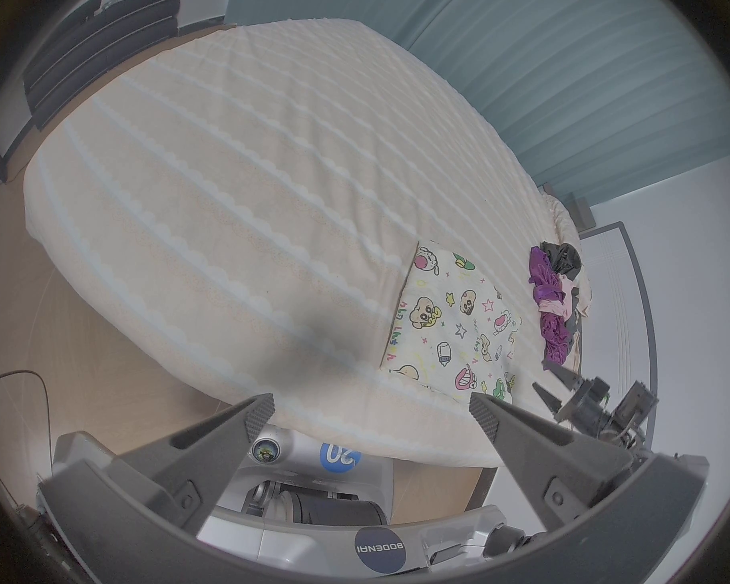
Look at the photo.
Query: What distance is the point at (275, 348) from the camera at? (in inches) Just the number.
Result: 8.2
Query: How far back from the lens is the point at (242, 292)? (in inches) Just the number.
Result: 8.0
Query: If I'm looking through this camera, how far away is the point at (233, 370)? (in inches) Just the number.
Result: 7.3
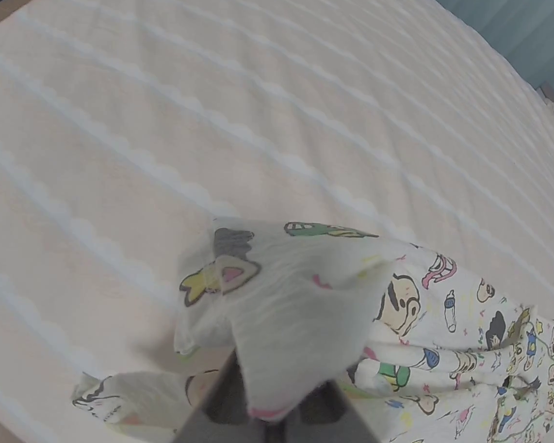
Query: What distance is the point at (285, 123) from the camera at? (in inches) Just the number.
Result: 9.7
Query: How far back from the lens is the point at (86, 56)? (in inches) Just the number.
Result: 8.2
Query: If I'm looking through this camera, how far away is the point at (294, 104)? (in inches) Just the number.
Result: 10.2
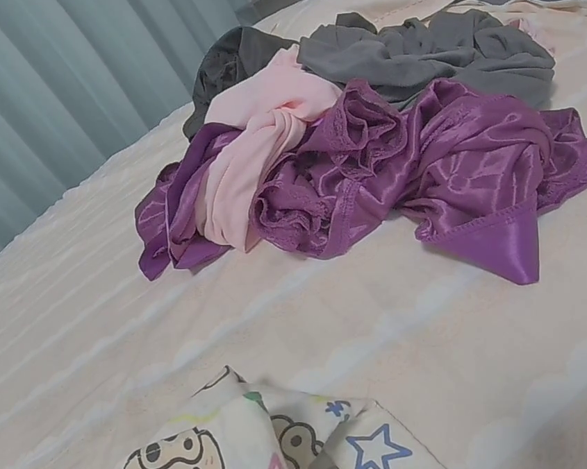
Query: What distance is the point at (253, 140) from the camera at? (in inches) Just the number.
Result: 10.8
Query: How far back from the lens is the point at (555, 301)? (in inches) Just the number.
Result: 6.1
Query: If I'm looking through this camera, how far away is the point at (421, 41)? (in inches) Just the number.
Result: 16.3
